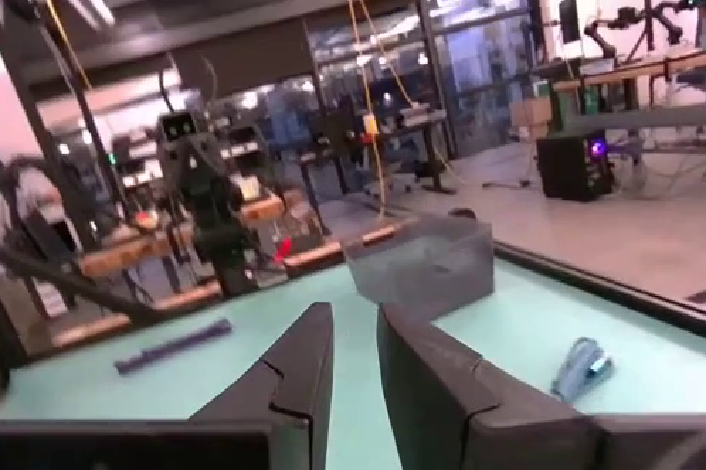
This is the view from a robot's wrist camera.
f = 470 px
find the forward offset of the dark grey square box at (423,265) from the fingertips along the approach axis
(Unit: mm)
372 millimetres or so.
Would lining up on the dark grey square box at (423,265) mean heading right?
yes
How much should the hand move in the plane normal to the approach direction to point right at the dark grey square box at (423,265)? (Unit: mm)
The gripper should go 102 millimetres to the right and 139 millimetres down.
